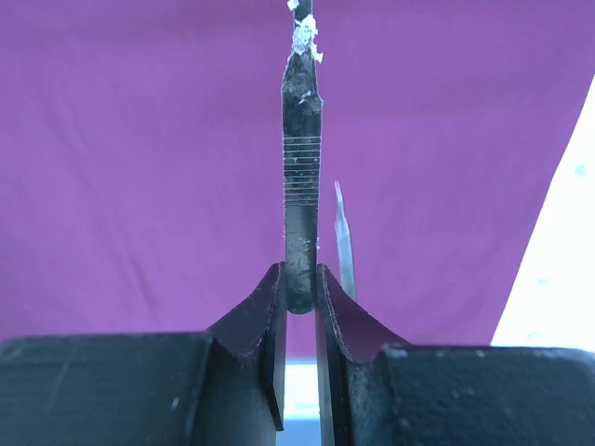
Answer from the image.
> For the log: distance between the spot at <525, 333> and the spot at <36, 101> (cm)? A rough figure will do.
42 cm or so.
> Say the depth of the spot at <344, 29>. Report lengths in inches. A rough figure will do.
It's 8 in away.
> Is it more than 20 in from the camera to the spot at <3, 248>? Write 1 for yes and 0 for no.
0
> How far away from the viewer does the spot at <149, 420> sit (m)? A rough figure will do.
The depth is 0.03 m.
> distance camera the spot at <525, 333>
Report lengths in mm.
Looks like 331 mm.
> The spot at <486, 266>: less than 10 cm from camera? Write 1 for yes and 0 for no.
0
